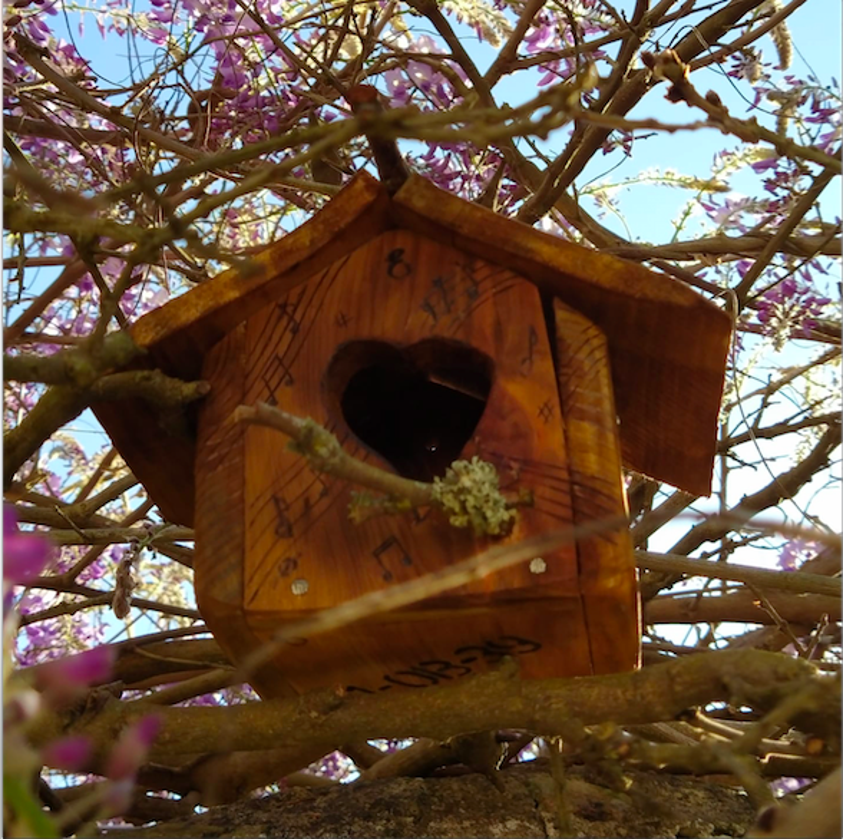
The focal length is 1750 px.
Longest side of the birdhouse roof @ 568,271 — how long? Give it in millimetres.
Around 222 mm
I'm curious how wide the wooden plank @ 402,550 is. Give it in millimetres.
Around 111 mm
